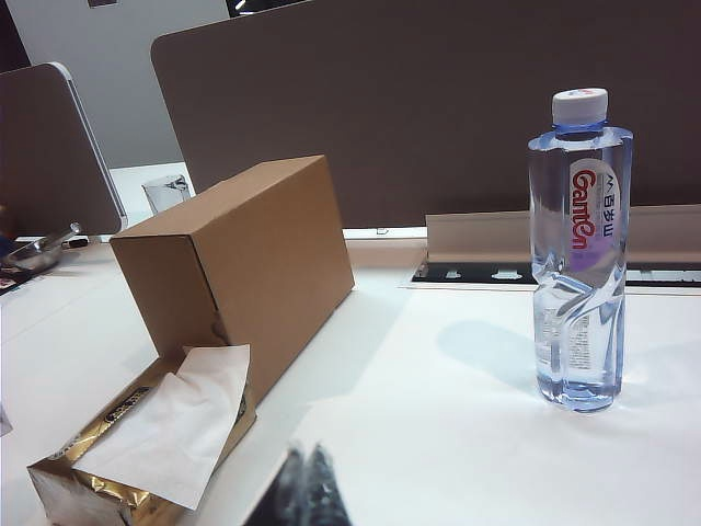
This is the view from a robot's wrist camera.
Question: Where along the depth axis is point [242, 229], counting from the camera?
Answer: Approximately 43.1 centimetres.

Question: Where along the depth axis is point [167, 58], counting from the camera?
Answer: Approximately 74.1 centimetres.

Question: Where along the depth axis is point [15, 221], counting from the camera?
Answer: Approximately 104.8 centimetres.

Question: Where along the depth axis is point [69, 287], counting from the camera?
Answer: Approximately 85.8 centimetres.

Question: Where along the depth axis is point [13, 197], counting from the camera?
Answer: Approximately 101.4 centimetres.

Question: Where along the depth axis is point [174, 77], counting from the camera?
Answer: Approximately 75.0 centimetres.

